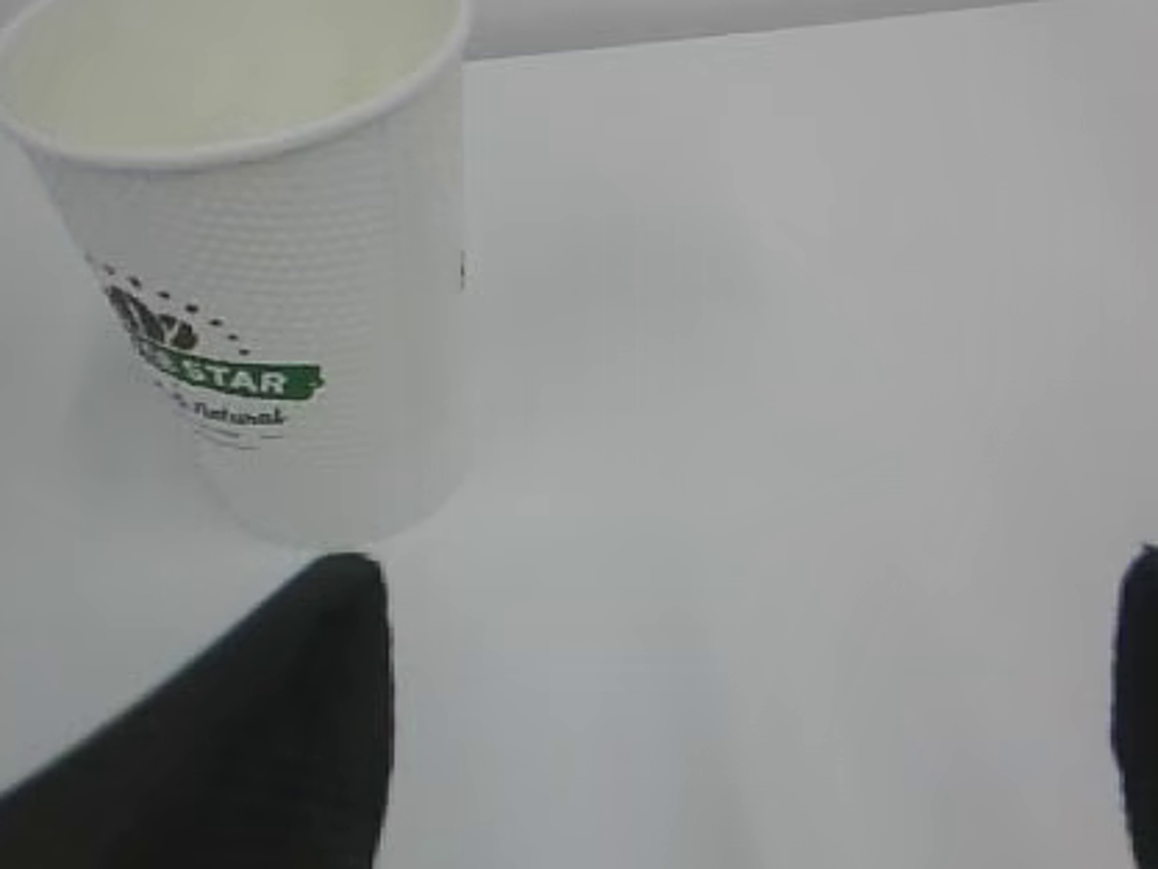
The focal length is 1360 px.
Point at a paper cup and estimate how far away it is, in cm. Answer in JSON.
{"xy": [259, 229], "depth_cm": 23.9}
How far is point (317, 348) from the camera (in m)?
0.265
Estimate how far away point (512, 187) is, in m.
0.419
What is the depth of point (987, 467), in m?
0.323
